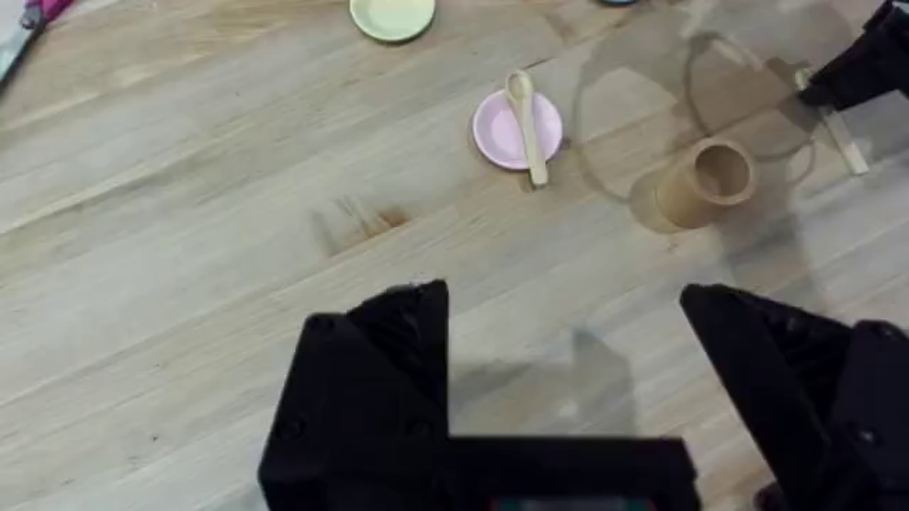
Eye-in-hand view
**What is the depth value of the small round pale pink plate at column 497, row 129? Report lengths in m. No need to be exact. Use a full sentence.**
From the lens, the small round pale pink plate at column 497, row 129 is about 0.47 m away.

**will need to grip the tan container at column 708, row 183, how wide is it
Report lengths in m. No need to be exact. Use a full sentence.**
A gripper closing on the tan container at column 708, row 183 needs an opening of about 0.05 m.

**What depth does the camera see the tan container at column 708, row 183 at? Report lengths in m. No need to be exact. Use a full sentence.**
From where the picture was taken, the tan container at column 708, row 183 is about 0.44 m away.

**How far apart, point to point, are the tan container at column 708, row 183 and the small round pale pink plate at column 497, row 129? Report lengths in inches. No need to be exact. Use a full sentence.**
As the crow flies, the tan container at column 708, row 183 to the small round pale pink plate at column 497, row 129 is 7 in.

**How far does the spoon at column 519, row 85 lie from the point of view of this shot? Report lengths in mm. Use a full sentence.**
The distance from the camera to the spoon at column 519, row 85 is 464 mm.

